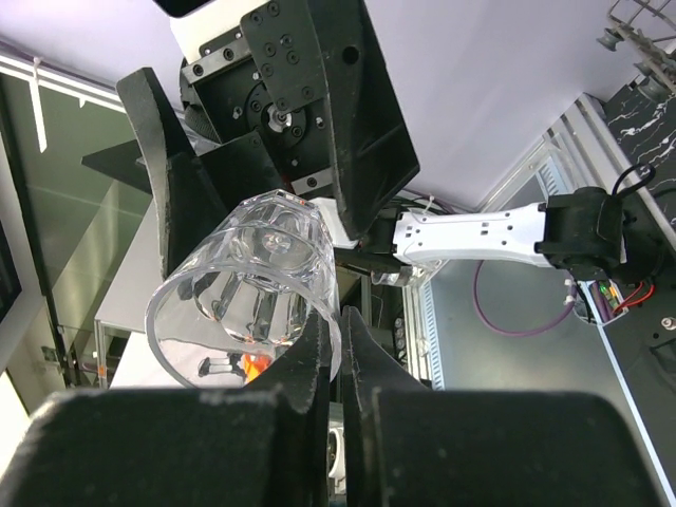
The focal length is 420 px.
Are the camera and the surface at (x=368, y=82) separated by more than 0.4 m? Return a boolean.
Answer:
False
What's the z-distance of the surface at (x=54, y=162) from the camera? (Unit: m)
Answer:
2.80 m or so.
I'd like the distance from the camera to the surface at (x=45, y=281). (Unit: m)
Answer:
The surface at (x=45, y=281) sits about 3.83 m away.
